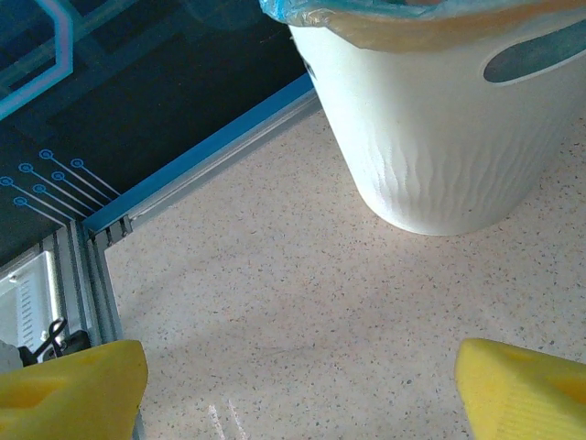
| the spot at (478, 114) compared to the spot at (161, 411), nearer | the spot at (478, 114) |
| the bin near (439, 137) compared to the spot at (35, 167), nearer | the bin near (439, 137) |
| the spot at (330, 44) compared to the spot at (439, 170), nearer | the spot at (330, 44) |
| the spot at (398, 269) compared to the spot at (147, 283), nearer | the spot at (398, 269) |
